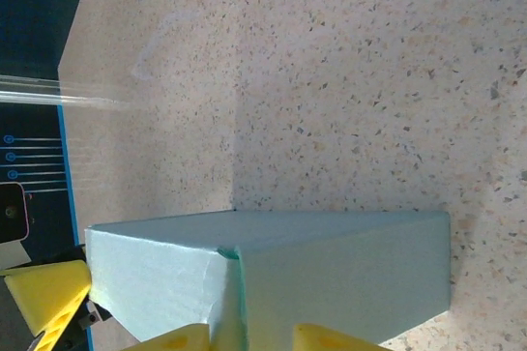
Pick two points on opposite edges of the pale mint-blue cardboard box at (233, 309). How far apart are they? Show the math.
Actual size: about 14.6 cm
Edge pixels: (109, 311), (448, 306)
Size in pixels = sqrt((448 - 109)^2 + (311 - 306)^2) = 339 px
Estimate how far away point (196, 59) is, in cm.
29.9
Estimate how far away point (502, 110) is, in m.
0.131
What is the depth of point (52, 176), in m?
0.793
